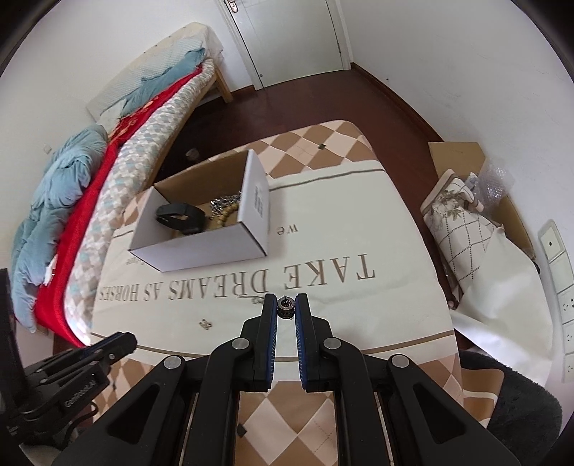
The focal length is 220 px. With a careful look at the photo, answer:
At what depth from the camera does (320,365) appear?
0.067 metres

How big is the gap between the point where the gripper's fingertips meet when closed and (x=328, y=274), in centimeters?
11.0

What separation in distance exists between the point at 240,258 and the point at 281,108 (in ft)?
4.867

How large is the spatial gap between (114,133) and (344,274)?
186.0 centimetres

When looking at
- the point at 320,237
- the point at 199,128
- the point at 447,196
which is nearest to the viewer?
the point at 320,237

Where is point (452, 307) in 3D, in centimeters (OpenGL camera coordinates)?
(46.9, -18.0, -47.1)

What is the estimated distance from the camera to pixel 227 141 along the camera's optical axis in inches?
51.74

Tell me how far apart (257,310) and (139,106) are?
1949mm

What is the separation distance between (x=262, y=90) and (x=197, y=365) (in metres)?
2.205

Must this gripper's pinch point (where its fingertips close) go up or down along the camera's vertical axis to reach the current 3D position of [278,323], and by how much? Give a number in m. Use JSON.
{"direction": "down", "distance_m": 0.046}

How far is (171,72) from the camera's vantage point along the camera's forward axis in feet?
3.850

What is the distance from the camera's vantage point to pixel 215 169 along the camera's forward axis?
28.8 cm

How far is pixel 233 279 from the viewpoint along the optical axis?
258 mm

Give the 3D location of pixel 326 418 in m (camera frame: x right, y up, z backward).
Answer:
(0.038, -0.162, -0.156)

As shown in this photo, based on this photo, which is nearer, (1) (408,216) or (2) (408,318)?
(2) (408,318)

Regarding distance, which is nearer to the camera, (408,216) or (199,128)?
(408,216)

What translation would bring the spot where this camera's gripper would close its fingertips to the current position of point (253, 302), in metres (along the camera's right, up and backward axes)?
(-0.036, -0.029, -0.108)

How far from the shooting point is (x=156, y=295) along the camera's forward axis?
0.283m

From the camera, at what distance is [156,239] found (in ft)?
0.978

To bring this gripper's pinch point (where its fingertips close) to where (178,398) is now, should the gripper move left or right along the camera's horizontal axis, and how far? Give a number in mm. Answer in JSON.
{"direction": "left", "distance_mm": 33}

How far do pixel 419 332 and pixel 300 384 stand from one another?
12.4 centimetres

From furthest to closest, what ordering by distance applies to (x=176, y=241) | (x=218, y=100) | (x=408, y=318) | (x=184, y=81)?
(x=218, y=100) → (x=184, y=81) → (x=176, y=241) → (x=408, y=318)

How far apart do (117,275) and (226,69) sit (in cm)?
205.3

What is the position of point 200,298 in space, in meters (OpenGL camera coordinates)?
(-0.106, -0.069, -0.259)

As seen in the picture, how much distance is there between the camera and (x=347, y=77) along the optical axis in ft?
4.753

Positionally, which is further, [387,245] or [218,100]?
[218,100]

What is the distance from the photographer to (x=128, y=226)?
1.318 feet
